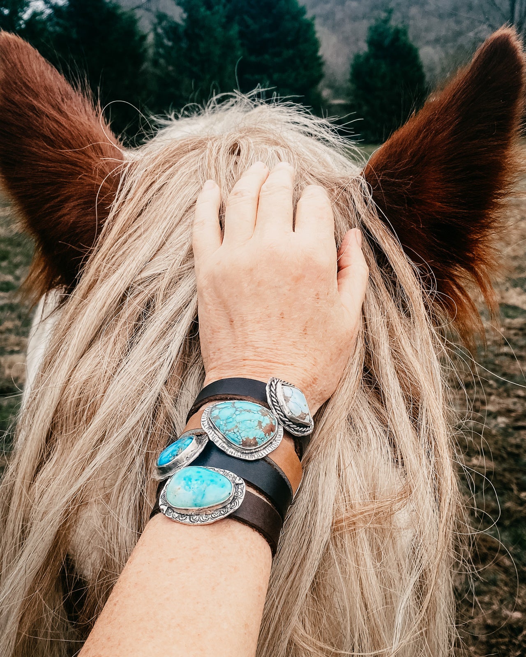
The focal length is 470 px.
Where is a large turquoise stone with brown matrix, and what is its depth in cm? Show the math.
Location: (244, 423)
Edge pixels: (210, 412), (275, 433)
Size in pixels = sqrt((275 - 210)^2 + (433 - 412)^2) = 68 px
Real size ≈ 3.9 cm
Distance from the camera = focal length * real size / size in pixels = 470 * 3.9 / 68 = 27.0 cm
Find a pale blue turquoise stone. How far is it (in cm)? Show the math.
Location: (198, 488)
Edge pixels: (166, 490), (233, 486)
Size in pixels = sqrt((233 - 166)^2 + (490 - 486)^2) = 67 px
Real size ≈ 3.5 cm
Distance from the camera = focal length * real size / size in pixels = 470 * 3.5 / 67 = 24.6 cm
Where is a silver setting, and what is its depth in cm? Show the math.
Location: (208, 511)
Edge pixels: (166, 515), (246, 489)
Size in pixels = sqrt((246 - 166)^2 + (515 - 489)^2) = 84 px
Real size ≈ 4.3 cm
Distance from the camera = focal length * real size / size in pixels = 470 * 4.3 / 84 = 24.1 cm
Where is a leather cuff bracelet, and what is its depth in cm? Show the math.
Location: (250, 517)
Edge pixels: (158, 493), (281, 525)
Size in pixels = sqrt((281 - 158)^2 + (525 - 493)^2) = 127 px
Real size ≈ 6.8 cm
Distance from the camera = focal length * real size / size in pixels = 470 * 6.8 / 127 = 25.2 cm
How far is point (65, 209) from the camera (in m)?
0.391
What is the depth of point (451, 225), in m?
0.371
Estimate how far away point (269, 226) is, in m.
0.308
